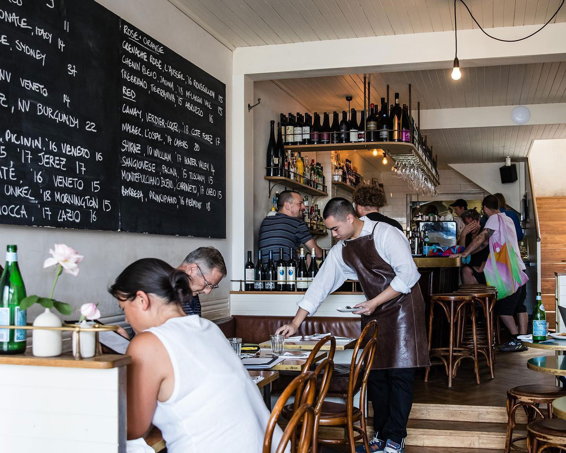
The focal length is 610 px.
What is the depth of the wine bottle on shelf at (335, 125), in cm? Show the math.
Edge pixels: (335, 111), (335, 143)
Physical size ≈ 34.0 cm
Size in pixels = 143 - 111 = 32 px
Distance = focal length * physical size / size in pixels = 610 * 34.0 / 32 = 648.1 cm
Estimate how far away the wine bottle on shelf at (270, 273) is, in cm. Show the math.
Edge pixels: (271, 250), (270, 291)
Physical size ≈ 35.1 cm
Size in pixels = sqrt((271 - 270)^2 + (291 - 250)^2) = 41 px
Distance = focal length * physical size / size in pixels = 610 * 35.1 / 41 = 522.2 cm
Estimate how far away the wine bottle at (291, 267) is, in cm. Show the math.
Edge pixels: (291, 248), (291, 291)
Physical size ≈ 36.2 cm
Size in pixels = 291 - 248 = 43 px
Distance = focal length * physical size / size in pixels = 610 * 36.2 / 43 = 513.5 cm
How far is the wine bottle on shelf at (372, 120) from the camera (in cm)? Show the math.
Edge pixels: (371, 104), (371, 141)
Physical size ≈ 36.8 cm
Size in pixels = 141 - 104 = 37 px
Distance = focal length * physical size / size in pixels = 610 * 36.8 / 37 = 606.7 cm
